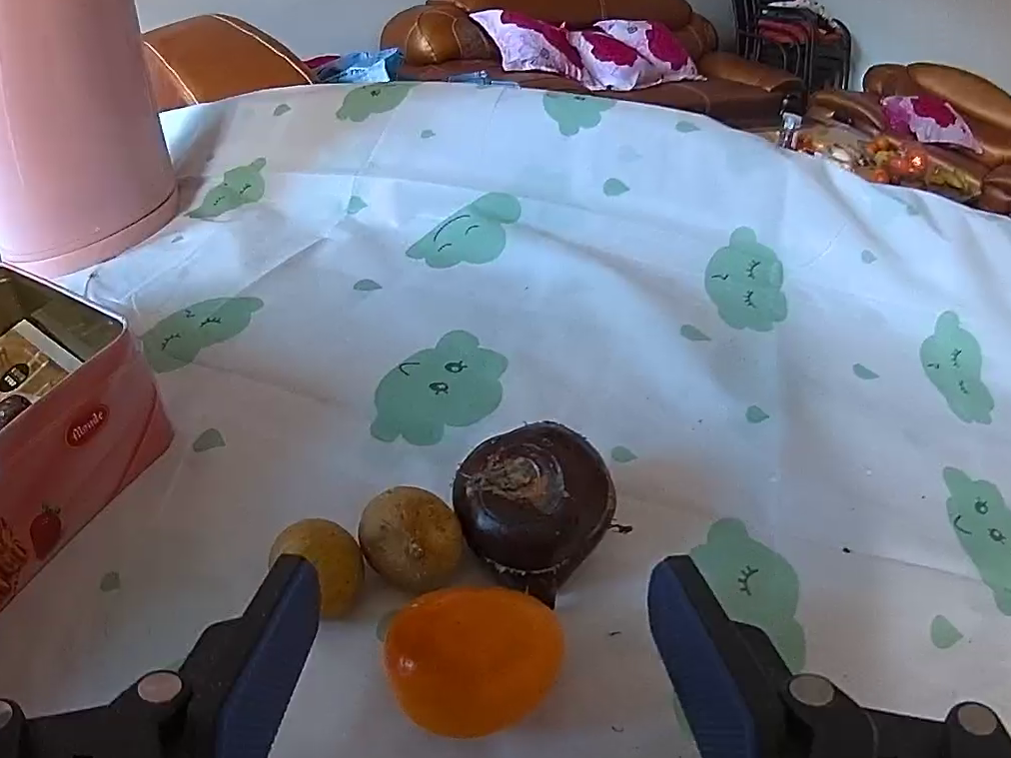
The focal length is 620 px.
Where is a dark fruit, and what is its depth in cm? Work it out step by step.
Pixel: (531, 494)
Endpoints: (486, 562), (579, 435)
Apparent size = √((579 − 486)² + (562 − 435)²) = 157 px
Real size ≈ 4.1 cm
Distance from the camera = focal length × real size / apparent size = 620 × 4.1 / 157 = 16.2 cm
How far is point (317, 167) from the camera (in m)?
0.351
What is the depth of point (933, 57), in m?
2.525
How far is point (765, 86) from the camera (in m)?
2.607
